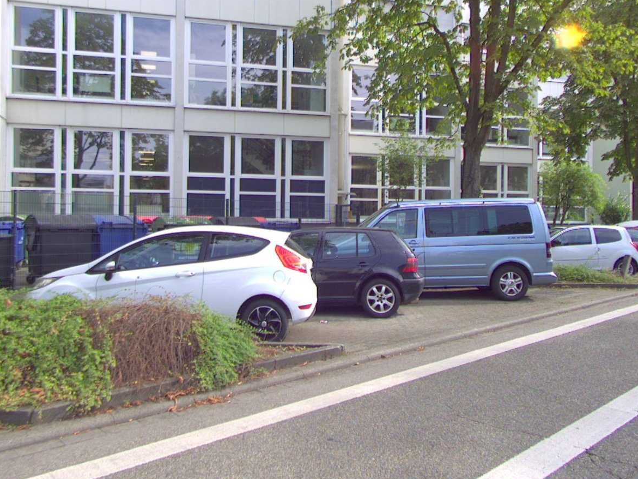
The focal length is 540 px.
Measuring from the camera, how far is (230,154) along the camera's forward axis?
22540mm

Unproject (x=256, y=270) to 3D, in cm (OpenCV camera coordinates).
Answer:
(-77, 37, 661)

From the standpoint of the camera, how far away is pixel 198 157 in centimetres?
2213

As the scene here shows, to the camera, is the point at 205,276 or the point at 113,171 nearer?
the point at 205,276

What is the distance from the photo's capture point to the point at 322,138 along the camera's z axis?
19195mm

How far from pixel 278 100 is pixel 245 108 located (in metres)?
1.20

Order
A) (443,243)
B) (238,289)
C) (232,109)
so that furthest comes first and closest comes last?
1. (232,109)
2. (443,243)
3. (238,289)

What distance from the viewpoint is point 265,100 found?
61.4 ft

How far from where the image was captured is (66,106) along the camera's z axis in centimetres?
1638

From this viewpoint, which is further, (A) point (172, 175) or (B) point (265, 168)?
(B) point (265, 168)

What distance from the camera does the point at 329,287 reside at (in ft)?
29.0

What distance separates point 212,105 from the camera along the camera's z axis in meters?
17.9

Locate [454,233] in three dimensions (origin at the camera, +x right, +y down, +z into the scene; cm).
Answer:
(262, -12, 1091)

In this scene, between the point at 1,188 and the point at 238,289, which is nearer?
the point at 238,289

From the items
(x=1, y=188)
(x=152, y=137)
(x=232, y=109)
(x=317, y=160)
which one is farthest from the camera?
(x=317, y=160)

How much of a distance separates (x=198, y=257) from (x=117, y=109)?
12.1m

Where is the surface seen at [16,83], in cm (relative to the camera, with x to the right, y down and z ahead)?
(-1017, -503, 1719)

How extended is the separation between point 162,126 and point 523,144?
19.0m

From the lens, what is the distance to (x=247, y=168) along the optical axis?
22.7 meters

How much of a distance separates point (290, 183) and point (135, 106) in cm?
576

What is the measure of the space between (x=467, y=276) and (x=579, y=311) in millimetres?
2026

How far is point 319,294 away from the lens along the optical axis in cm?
747

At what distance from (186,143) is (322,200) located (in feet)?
16.8
